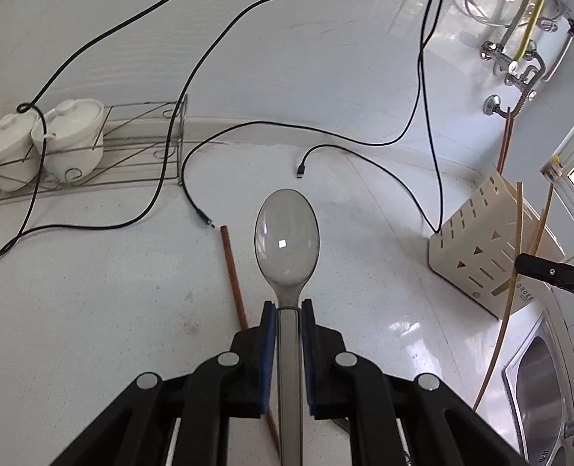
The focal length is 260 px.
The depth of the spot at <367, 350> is 24.4 centimetres.
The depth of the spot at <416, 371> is 24.1 centimetres.
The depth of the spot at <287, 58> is 30.8 centimetres.
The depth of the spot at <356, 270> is 30.6 centimetres.
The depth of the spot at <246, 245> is 28.1 centimetres.
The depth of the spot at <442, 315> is 30.4 centimetres.
